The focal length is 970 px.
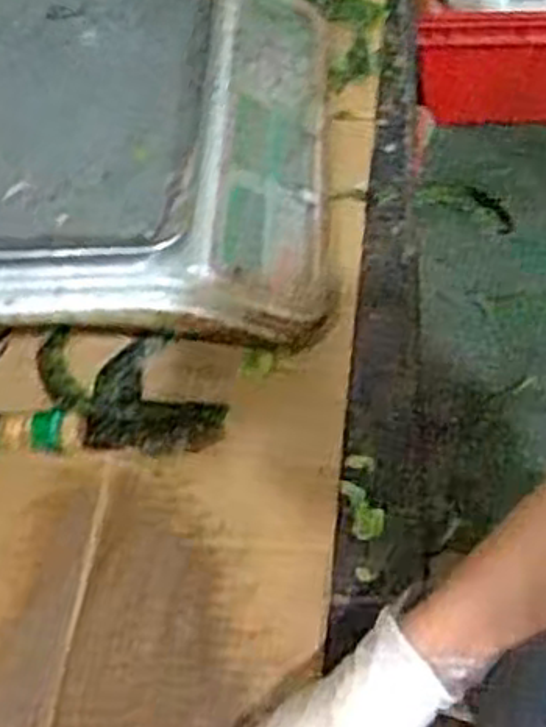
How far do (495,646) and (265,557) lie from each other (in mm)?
173

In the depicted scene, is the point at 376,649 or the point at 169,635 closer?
the point at 376,649

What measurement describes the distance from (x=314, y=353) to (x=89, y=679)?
0.230 metres

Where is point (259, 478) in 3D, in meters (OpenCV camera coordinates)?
(-0.007, 0.069, 0.642)

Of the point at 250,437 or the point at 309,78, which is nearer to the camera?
the point at 250,437

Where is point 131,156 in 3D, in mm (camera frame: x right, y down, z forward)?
(-90, -132, 622)

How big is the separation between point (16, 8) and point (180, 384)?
0.300 meters

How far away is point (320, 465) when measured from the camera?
64.3 centimetres

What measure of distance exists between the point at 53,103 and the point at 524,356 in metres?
0.980

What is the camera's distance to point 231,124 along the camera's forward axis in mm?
676

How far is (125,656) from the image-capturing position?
2.002 feet

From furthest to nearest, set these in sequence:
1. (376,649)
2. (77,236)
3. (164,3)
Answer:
1. (164,3)
2. (77,236)
3. (376,649)

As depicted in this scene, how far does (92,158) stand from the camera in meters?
0.628

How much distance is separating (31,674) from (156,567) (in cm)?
8.6

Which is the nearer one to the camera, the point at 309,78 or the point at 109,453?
the point at 109,453

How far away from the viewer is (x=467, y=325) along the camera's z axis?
1.503 meters

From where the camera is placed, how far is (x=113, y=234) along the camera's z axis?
0.602 metres

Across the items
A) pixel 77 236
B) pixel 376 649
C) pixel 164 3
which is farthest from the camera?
pixel 164 3

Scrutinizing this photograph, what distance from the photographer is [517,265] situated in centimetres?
151.2

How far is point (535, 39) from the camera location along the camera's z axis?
1.390m

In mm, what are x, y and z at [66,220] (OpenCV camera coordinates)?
(-125, -89, 606)

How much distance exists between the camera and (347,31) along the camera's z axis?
78.0 centimetres

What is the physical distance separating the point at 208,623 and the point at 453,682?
17.0cm
